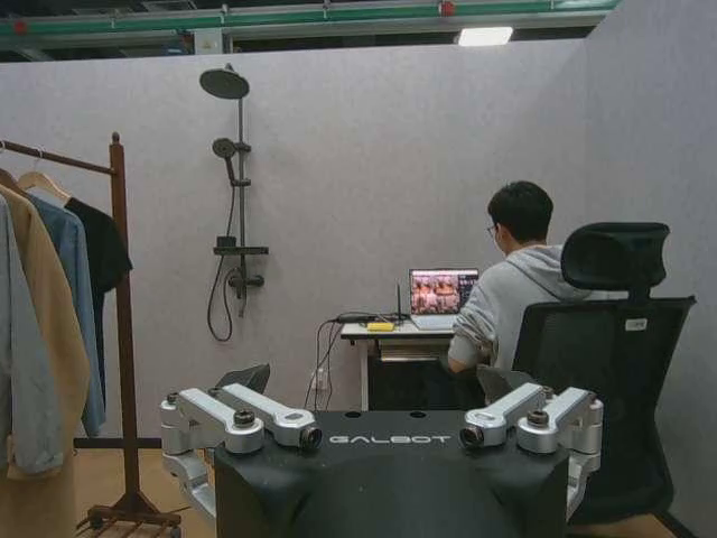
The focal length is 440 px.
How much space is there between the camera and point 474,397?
1366 mm

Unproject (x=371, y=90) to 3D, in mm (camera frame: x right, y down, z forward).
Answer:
(94, -969, 2330)

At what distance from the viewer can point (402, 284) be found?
2.354 meters

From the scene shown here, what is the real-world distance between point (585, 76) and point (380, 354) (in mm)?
1793

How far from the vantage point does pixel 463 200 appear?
232.2 centimetres

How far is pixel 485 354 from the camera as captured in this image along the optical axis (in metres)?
1.311

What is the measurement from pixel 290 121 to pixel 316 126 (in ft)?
0.468

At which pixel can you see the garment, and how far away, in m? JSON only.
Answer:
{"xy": [102, 252], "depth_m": 1.290}

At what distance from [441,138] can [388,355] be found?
3.924 ft

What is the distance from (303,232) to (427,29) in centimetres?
259.0

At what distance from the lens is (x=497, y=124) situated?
2.299 metres

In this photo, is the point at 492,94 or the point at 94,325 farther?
the point at 492,94

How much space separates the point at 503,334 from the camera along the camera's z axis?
1.243m

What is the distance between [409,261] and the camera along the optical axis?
234.9 centimetres

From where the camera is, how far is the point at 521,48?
223.4cm

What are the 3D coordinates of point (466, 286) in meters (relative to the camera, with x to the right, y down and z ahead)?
(0.551, 0.071, 2.144)

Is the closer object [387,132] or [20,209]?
[20,209]
